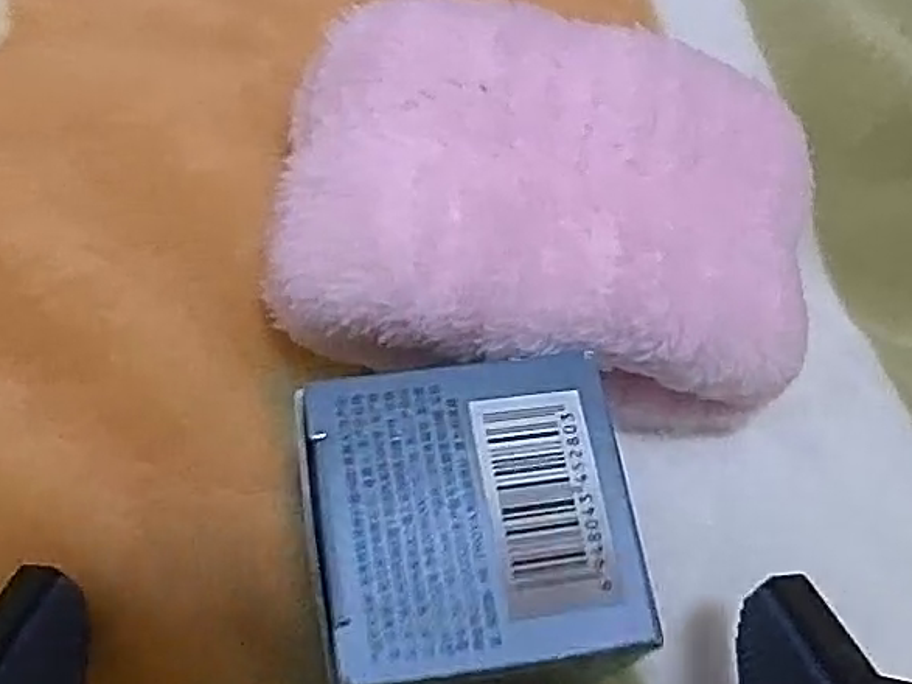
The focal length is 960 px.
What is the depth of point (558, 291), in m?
0.12
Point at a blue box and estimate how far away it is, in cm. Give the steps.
Pixel: (477, 538)
Opposite edges: (314, 557), (629, 492)
Size in pixels = sqrt((629 - 314)^2 + (557 - 492)^2) = 322 px
Physical size: about 3.7 cm
Distance = focal length * physical size / size in pixels = 960 * 3.7 / 322 = 11.0 cm
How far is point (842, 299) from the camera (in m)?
0.16
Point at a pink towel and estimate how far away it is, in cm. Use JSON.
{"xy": [541, 209], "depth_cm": 12.2}
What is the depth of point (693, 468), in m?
0.14
